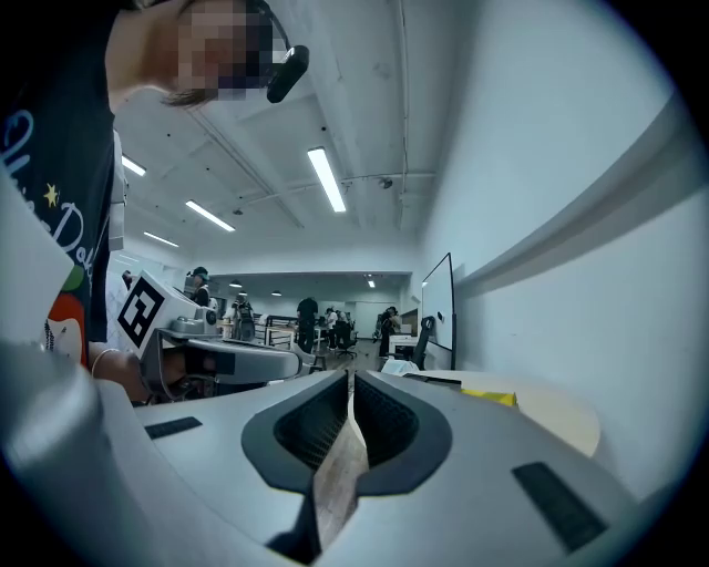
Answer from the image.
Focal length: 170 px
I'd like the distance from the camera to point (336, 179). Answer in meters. 2.001 meters
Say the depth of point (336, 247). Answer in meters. 3.804 meters
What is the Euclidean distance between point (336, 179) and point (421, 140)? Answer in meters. 1.184 meters
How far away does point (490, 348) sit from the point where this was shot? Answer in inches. 42.8 inches
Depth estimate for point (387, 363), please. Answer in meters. 1.645 meters
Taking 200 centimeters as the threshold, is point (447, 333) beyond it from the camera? no
